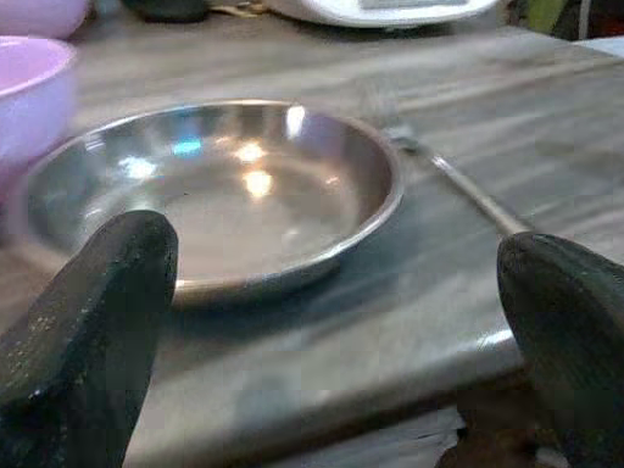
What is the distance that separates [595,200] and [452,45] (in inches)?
12.00

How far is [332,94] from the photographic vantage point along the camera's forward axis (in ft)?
1.242

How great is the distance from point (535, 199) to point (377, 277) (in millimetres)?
104

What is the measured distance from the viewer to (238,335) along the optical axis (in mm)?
175

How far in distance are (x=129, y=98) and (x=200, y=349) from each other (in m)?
0.273

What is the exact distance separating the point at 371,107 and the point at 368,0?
0.211 metres

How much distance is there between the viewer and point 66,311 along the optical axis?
0.214 feet

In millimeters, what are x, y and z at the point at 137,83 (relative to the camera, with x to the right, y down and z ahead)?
(-147, -126, 411)

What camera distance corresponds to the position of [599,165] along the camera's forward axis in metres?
0.278

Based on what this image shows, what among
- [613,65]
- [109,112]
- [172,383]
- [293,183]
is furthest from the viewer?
[613,65]

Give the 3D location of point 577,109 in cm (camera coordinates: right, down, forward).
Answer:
(18.8, -8.9, 35.0)

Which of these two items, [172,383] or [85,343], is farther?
[172,383]

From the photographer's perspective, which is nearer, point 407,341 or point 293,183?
point 407,341

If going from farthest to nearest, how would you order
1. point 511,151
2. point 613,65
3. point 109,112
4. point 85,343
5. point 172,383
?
1. point 613,65
2. point 109,112
3. point 511,151
4. point 172,383
5. point 85,343

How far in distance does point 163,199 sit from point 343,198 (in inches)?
3.39

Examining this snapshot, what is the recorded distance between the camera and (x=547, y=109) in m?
0.351

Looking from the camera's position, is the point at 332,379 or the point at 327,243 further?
the point at 327,243

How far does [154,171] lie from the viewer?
24.7 cm

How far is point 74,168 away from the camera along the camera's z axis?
223 mm

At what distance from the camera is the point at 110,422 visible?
0.233 ft

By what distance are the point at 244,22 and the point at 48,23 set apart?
0.219 m

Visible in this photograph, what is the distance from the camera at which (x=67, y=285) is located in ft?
0.231

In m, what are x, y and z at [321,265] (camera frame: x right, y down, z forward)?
(0.003, 0.010, 0.168)
